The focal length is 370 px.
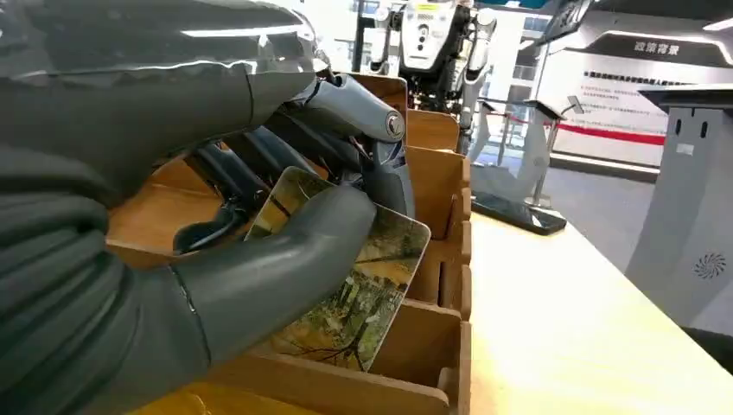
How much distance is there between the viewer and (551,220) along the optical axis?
0.510m

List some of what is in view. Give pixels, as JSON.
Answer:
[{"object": "card", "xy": [363, 295]}]

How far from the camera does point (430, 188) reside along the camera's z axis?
24.8cm

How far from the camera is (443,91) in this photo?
2.027 meters
